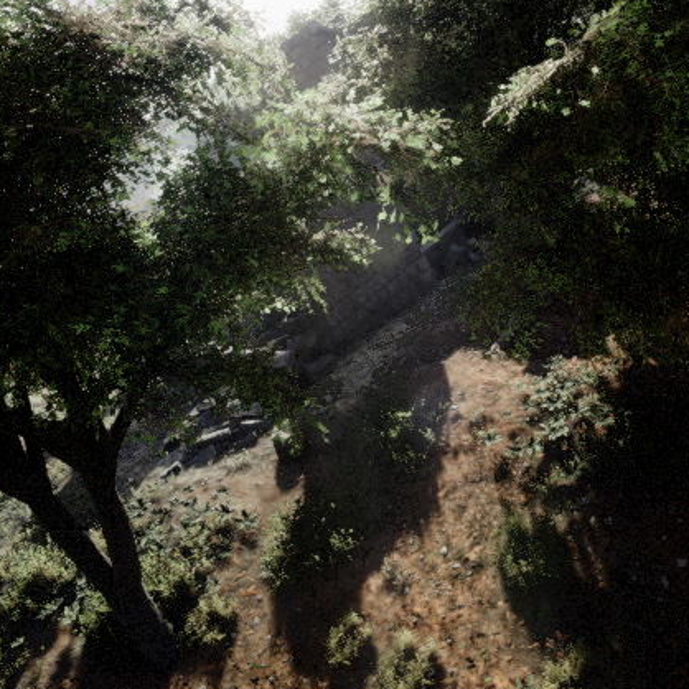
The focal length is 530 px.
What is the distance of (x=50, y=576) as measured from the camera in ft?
29.3

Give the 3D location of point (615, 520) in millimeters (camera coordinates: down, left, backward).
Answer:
(2193, -3411, -6354)

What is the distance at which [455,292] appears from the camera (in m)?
12.5

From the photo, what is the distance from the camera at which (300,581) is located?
23.8 feet

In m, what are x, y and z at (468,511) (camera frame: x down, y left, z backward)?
(2.31, -1.76, -7.29)

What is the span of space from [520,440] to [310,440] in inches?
159

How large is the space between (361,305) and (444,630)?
8383 millimetres

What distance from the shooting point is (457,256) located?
57.1 feet

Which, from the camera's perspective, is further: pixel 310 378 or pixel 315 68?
pixel 315 68

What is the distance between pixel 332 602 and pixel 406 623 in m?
1.05

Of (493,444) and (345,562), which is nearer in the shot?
(345,562)

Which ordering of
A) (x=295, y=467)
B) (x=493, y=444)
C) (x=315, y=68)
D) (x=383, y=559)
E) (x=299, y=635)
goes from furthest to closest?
(x=315, y=68) > (x=295, y=467) > (x=493, y=444) > (x=383, y=559) > (x=299, y=635)

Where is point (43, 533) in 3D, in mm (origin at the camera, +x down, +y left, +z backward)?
(3382, 5346, -10460)

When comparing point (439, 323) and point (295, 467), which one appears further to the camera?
point (439, 323)

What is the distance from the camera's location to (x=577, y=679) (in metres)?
5.33

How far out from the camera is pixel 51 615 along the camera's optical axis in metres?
8.54

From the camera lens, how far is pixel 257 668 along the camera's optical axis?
22.1 ft

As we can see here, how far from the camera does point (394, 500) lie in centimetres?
788

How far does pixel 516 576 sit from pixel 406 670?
5.34ft

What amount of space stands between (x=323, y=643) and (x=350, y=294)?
26.9 ft

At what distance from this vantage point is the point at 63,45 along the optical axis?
3.56 meters

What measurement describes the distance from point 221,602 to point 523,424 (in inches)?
193

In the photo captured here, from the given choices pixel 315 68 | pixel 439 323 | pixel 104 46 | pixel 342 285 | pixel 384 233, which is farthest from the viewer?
pixel 315 68
